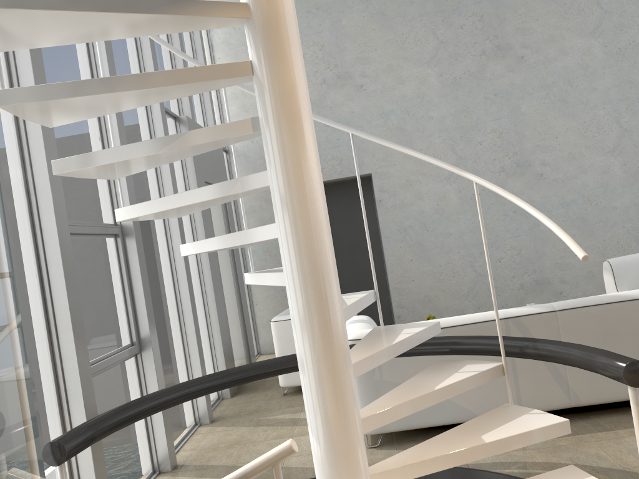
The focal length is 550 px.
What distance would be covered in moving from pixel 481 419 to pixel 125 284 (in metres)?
2.29

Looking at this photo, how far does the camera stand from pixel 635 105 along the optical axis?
6.87 m

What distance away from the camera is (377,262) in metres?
7.44

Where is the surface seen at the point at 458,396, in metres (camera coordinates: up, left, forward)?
(-0.95, -0.84, 3.35)

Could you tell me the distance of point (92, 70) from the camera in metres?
3.58

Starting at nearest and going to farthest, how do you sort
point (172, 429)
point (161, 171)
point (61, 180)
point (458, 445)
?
point (458, 445)
point (61, 180)
point (172, 429)
point (161, 171)

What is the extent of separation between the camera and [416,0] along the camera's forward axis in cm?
706

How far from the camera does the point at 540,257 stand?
6952 mm

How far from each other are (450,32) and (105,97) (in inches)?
235

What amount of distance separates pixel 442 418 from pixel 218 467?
1437 millimetres

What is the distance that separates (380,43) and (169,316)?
15.2 feet

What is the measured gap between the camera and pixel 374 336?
107 inches

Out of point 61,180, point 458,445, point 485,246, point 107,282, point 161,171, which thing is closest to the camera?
point 458,445

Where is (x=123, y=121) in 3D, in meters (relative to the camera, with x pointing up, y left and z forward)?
(0.85, 1.41, 3.99)

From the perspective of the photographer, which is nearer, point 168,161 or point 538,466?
point 168,161

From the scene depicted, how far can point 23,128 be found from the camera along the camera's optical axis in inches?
105

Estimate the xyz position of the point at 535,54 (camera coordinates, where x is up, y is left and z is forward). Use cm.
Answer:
(233, -272, 695)

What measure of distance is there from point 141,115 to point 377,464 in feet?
10.9

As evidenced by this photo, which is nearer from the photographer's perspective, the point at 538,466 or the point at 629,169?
the point at 538,466

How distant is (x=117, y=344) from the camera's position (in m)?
3.33

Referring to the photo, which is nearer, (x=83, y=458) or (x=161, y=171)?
(x=83, y=458)

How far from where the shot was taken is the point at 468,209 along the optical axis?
23.0ft

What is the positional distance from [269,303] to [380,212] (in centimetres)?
185
